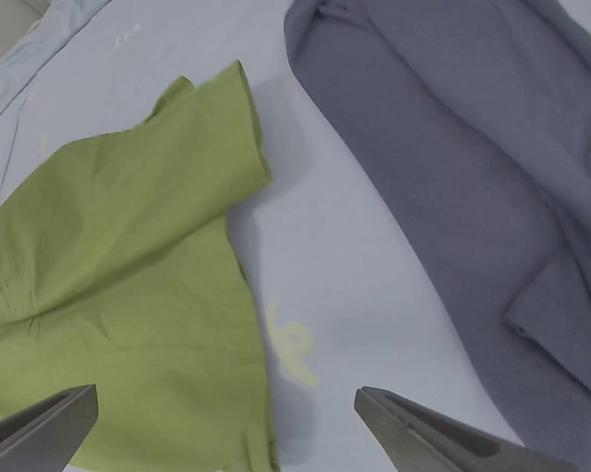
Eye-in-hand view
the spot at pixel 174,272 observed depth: 17.2 cm
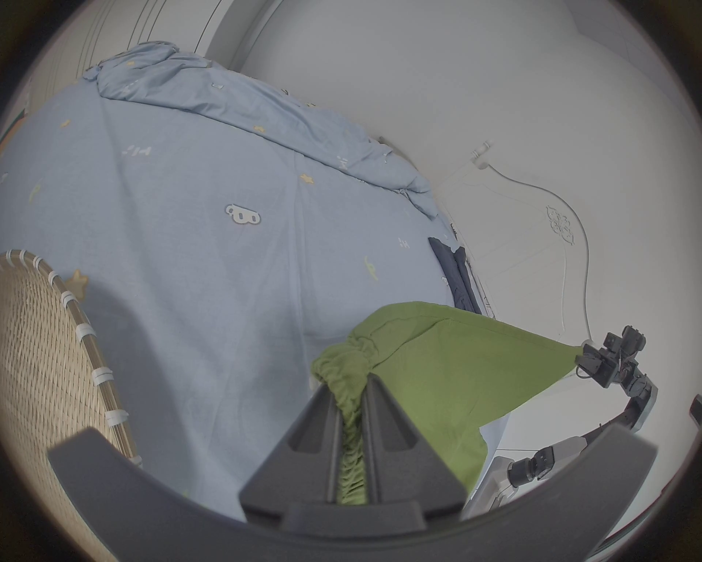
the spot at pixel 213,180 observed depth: 22.5 cm
